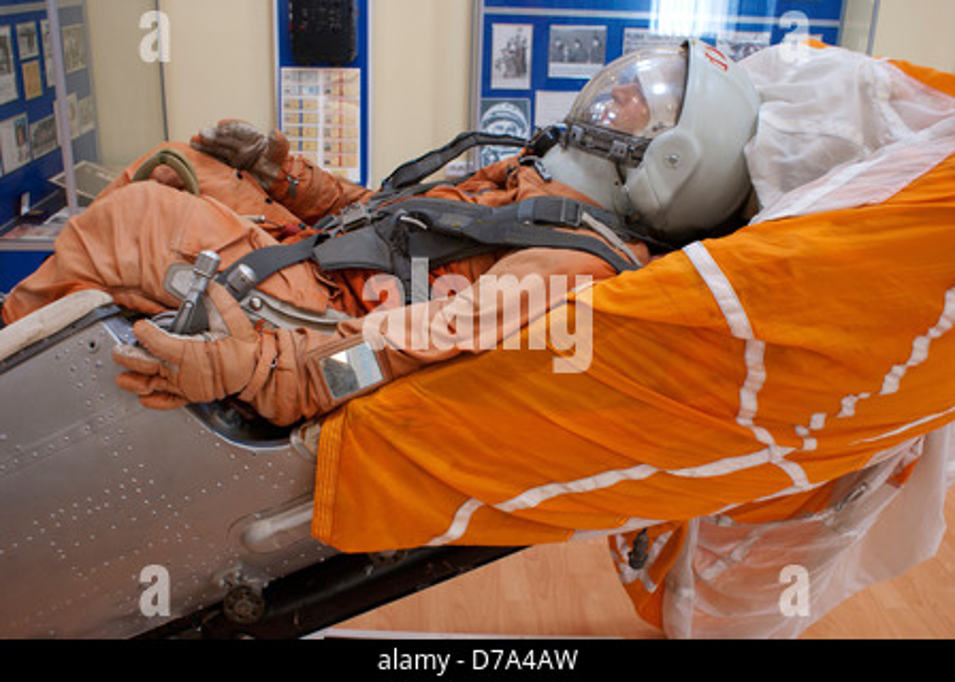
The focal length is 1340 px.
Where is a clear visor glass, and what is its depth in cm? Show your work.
Pixel: (636, 92)
Edges: (570, 124), (685, 69)
Span in the image = sqrt((685 - 570)^2 + (124 - 69)^2) = 127 px
Real span ≈ 20.7 cm
Depth = focal length * real span / span in the image = 1340 * 20.7 / 127 = 218.4 cm
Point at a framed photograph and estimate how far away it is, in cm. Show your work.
Pixel: (512, 56)
Edges: (510, 88), (512, 24)
Span in the image = sqrt((512 - 510)^2 + (88 - 24)^2) = 64 px
Real span ≈ 15.0 cm
Depth = focal length * real span / span in the image = 1340 * 15.0 / 64 = 314.1 cm
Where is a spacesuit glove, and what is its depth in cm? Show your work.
Pixel: (195, 359)
Edges: (118, 380), (273, 344)
Span in the image = sqrt((273 - 118)^2 + (380 - 344)^2) = 159 px
Real span ≈ 22.2 cm
Depth = focal length * real span / span in the image = 1340 * 22.2 / 159 = 187.1 cm
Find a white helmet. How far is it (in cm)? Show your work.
Pixel: (661, 139)
Edges: (553, 175), (757, 107)
Span in the image = sqrt((757 - 553)^2 + (175 - 107)^2) = 215 px
Real span ≈ 34.8 cm
Depth = focal length * real span / span in the image = 1340 * 34.8 / 215 = 216.9 cm
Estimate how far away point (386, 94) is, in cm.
325.0
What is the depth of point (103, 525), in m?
1.96
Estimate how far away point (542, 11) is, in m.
3.11
